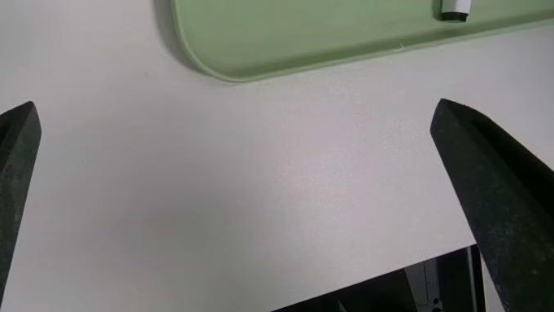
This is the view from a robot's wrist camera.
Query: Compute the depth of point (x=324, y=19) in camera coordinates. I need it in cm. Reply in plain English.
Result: The z-distance from the camera to point (x=324, y=19) is 30.6 centimeters.
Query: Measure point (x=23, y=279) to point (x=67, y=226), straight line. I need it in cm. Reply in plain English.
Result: The segment joining point (x=23, y=279) and point (x=67, y=226) has a length of 3.6 centimeters.
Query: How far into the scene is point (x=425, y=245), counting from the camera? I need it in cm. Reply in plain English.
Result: The camera is separated from point (x=425, y=245) by 36.8 centimeters.
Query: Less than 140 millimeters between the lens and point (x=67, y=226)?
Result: No.
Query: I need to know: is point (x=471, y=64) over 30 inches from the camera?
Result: No.
